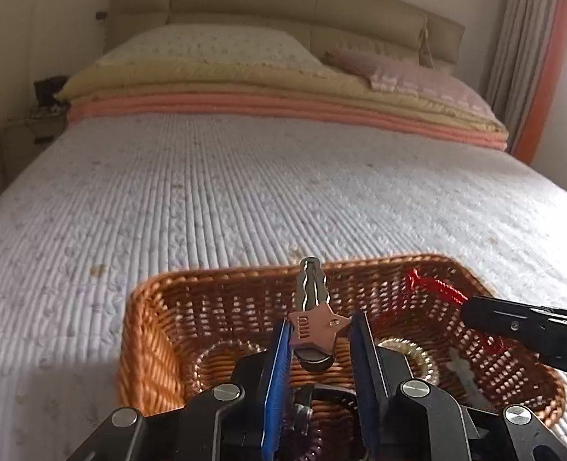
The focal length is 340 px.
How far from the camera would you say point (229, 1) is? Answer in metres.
about 1.239m

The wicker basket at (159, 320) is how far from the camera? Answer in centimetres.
about 21.7cm

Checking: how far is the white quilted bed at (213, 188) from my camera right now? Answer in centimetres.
about 50.6cm

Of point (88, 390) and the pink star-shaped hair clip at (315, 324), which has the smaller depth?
the pink star-shaped hair clip at (315, 324)

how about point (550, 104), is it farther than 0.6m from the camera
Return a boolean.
true

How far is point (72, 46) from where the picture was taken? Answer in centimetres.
about 127.1cm

